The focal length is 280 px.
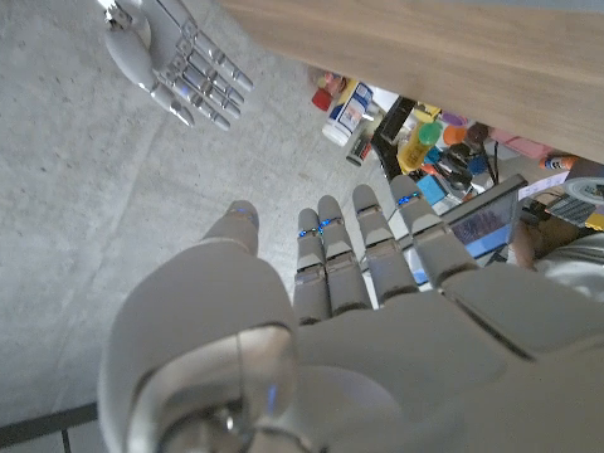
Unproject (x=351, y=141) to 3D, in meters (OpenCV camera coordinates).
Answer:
(0.246, -0.393, 1.454)

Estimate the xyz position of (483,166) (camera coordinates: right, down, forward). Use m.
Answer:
(0.618, -0.186, 1.009)

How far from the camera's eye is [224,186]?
108.3 centimetres

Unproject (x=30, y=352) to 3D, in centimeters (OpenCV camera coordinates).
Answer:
(-92.1, 39.4, 86.9)

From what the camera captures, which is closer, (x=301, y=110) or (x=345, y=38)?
(x=345, y=38)

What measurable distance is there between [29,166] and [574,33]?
101.4 centimetres

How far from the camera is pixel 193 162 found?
95.0 cm

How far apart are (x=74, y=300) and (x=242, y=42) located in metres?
0.955

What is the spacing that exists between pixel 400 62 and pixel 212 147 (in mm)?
673

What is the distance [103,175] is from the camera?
0.783 meters

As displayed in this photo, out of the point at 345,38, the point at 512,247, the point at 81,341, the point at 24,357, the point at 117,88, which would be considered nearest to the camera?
the point at 345,38

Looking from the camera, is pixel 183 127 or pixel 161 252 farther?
pixel 161 252

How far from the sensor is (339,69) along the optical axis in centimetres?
69.1

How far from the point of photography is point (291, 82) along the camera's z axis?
41.94 inches

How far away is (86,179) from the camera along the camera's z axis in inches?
29.80

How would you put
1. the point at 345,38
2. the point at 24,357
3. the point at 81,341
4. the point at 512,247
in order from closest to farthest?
1. the point at 345,38
2. the point at 24,357
3. the point at 81,341
4. the point at 512,247

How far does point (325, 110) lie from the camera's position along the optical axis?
1.127m

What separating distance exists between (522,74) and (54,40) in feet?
2.908

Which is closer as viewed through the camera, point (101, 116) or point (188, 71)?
point (188, 71)

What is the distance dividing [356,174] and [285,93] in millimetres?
719

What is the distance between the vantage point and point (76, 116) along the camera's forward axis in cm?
68.6

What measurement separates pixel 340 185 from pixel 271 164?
0.548 meters

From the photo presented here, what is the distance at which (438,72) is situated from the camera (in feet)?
1.535
